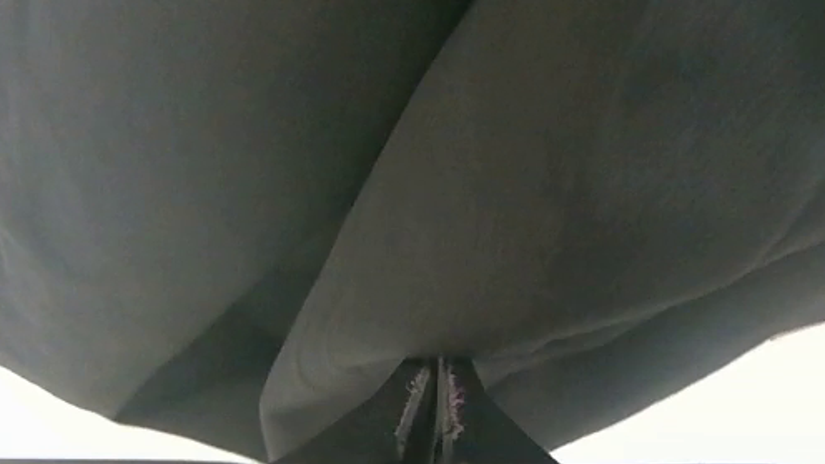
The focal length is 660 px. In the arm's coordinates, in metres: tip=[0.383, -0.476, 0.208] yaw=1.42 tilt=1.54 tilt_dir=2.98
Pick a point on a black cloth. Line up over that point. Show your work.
Black cloth: pixel (433, 123)
Going straight down, the gripper lands at: (437, 351)
Error right in the picture: about -0.020 m
Error up in the picture: about 0.021 m
Picture right, in the arm's axes = (cos(yaw), sin(yaw)) = (cos(1.42), sin(1.42)) = (0.150, 0.989)
Picture up, in the arm's axes = (-sin(yaw), cos(yaw)) = (-0.989, 0.150)
Move = error right * picture right + error up * picture up = -0.020 * (0.150, 0.989) + 0.021 * (-0.989, 0.150) = (-0.024, -0.017) m
Goal = tip + move = (0.383, -0.476) + (-0.024, -0.017) = (0.359, -0.493) m
Distance to move = sqrt((-0.024)^2 + (-0.017)^2) = 0.029 m
Lined up before moving (within 0.02 m)? 0.029 >= 0.02, so no
